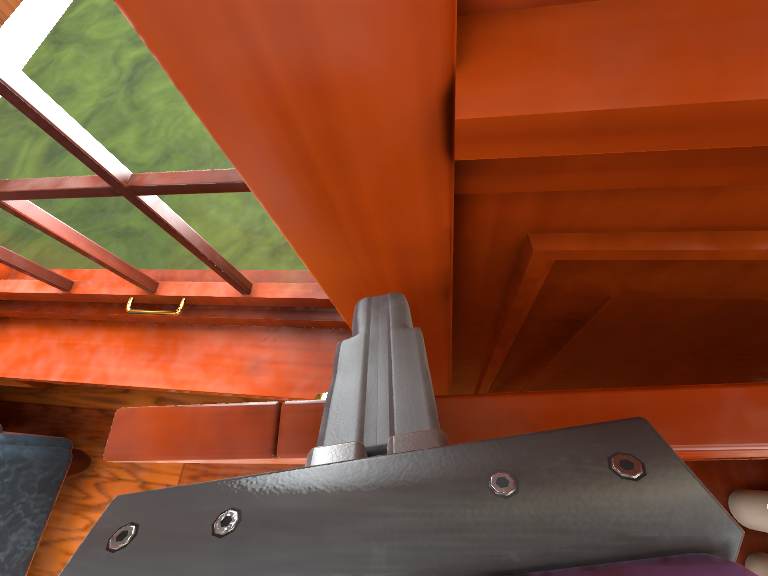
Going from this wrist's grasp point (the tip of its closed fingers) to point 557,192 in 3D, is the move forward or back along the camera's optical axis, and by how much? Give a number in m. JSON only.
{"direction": "forward", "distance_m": 0.020}

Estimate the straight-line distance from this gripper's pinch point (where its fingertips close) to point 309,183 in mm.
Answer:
67

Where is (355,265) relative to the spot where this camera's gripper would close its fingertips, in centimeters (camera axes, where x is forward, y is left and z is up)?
(6.5, 1.8, 2.8)

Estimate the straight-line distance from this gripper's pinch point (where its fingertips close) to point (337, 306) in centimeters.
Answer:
13.3

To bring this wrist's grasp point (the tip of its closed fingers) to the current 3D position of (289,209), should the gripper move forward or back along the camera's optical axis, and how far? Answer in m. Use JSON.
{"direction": "forward", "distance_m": 0.020}

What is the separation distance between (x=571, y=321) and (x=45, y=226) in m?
0.694

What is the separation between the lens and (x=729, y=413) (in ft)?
0.381

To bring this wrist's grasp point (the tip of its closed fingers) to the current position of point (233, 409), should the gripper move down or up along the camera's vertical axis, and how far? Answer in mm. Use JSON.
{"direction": "down", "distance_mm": 31}

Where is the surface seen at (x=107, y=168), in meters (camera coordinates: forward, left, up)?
(0.412, 0.305, 0.132)

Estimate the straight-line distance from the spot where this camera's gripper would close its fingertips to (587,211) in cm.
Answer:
11.6

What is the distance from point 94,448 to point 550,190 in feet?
4.299

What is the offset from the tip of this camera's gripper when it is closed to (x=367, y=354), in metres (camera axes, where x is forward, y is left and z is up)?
(-0.043, 0.006, -0.005)

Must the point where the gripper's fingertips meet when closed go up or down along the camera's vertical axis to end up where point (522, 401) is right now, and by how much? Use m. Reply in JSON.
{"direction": "down", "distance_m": 0.024}

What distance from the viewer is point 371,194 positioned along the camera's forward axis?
0.158 meters

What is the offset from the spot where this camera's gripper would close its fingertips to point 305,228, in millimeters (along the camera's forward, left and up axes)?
(34, 40, 45)

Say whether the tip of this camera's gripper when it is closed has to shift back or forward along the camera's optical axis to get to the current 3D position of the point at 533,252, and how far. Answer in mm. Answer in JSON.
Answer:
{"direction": "forward", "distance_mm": 52}

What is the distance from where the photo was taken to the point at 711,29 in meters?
0.097

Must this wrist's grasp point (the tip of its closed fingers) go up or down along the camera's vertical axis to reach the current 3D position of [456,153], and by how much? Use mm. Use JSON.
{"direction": "up", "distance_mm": 59}

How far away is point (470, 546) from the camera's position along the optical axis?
48mm

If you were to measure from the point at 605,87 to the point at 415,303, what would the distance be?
0.178 meters
